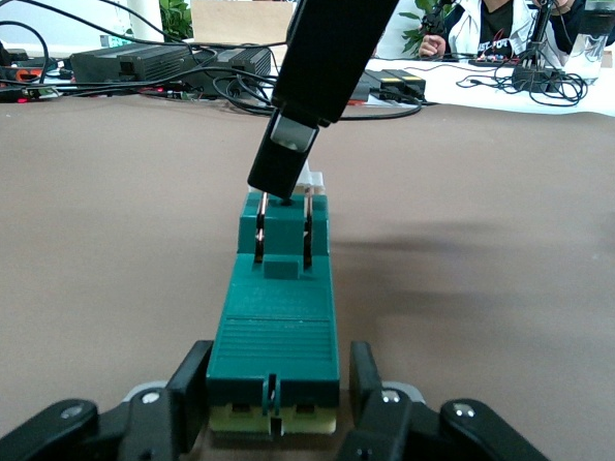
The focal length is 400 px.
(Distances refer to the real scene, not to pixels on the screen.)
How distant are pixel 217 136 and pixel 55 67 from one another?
614mm

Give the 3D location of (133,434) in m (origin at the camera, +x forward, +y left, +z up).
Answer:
(0.094, 0.040, -0.048)

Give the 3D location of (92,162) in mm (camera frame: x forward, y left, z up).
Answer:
(375, 201, 63)

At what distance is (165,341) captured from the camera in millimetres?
182

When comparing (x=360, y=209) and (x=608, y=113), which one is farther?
(x=608, y=113)

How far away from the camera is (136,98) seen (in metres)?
0.614

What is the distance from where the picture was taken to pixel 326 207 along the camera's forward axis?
19.8cm

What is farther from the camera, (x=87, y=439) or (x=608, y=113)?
(x=608, y=113)

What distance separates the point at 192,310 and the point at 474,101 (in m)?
0.635

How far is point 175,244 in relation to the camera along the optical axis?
25.3 centimetres

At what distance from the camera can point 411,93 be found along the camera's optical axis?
674mm

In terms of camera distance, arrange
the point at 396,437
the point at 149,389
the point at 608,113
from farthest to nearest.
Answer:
the point at 608,113
the point at 149,389
the point at 396,437

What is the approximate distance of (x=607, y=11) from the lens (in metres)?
0.815

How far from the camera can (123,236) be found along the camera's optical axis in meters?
0.261

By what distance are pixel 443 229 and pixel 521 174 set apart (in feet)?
0.495

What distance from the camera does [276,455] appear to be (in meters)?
0.137

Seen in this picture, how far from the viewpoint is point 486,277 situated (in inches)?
8.97

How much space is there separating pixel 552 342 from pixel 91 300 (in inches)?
8.93

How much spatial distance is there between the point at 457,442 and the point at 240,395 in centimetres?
6.7

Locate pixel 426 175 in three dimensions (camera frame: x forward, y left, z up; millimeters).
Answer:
(363, -109, 51)

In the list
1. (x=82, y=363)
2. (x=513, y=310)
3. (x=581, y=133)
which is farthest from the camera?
(x=581, y=133)

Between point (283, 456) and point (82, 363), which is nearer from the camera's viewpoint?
point (283, 456)

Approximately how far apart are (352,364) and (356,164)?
264 mm
